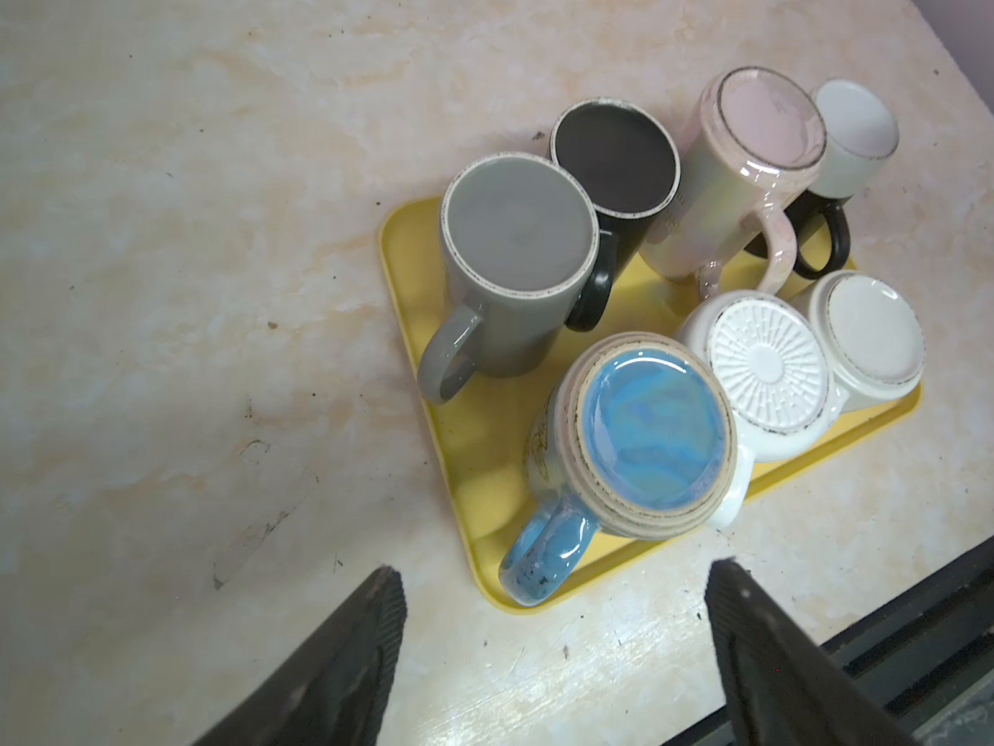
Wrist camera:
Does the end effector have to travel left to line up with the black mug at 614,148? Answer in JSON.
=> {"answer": false}
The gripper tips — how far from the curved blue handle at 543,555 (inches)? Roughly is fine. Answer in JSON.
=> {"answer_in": 3}
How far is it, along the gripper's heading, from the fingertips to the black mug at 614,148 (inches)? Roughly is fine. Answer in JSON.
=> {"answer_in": 8}
